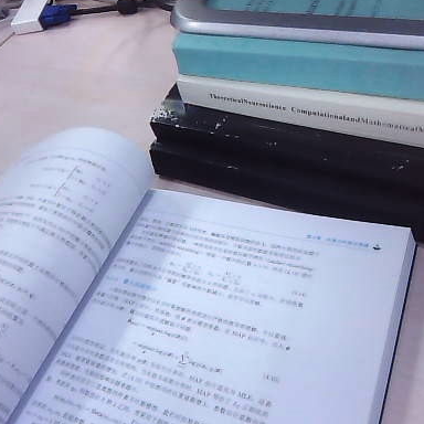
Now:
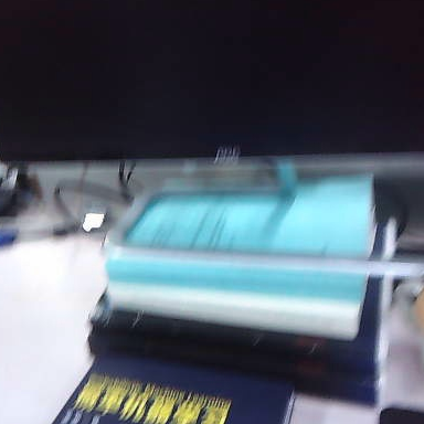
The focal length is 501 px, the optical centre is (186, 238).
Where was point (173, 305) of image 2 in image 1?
[272, 106]
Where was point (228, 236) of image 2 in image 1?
out of view
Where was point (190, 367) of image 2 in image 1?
[287, 196]
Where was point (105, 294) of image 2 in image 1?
[176, 85]
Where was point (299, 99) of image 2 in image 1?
out of view
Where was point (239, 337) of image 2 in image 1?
[367, 159]
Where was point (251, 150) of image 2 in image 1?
out of view
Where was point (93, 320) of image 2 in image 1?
[157, 123]
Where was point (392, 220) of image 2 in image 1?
out of view
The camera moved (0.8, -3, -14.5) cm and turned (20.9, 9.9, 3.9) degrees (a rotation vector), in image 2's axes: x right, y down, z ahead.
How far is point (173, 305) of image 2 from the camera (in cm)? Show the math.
In image 1: (272, 106)
Lens distortion: small
With the camera's turn undone = (272, 106) rotated by (-20.9, -9.9, -3.9) degrees = (180, 290)
Parallax in y = 290 − 305 = -15 px
Pixels from centre = 290 − 238 = 52 px
Depth = (focal length × move down − pixels from centre × move ahead) / parallax = (501 × (-3) − 52 × (-14.5)) / (-15) = (-1503 − (-754)) / (-15) = -749 / (-15) = 49.9 cm
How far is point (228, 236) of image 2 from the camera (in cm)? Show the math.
In image 1: out of view, so can't triangulate
Depth by eye ≈ 51.5 cm
